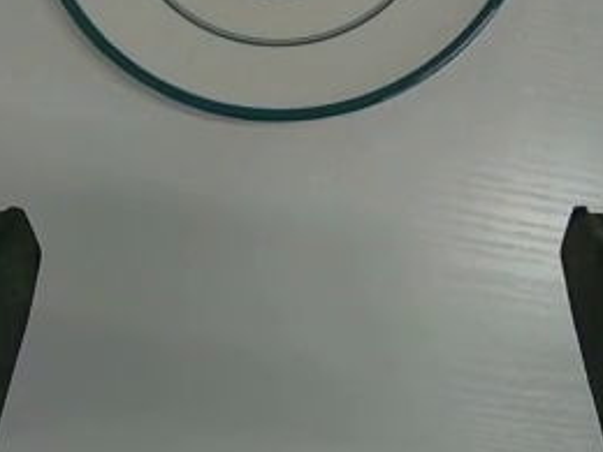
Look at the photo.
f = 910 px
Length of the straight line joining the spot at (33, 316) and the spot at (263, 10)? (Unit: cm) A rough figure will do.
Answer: 14cm
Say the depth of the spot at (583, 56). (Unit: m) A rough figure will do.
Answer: 0.32m
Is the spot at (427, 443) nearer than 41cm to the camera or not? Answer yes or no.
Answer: yes
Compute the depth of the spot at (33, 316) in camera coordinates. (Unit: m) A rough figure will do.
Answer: 0.33m
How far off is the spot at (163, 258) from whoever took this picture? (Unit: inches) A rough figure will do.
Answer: 13in
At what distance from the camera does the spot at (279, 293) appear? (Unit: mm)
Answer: 323mm
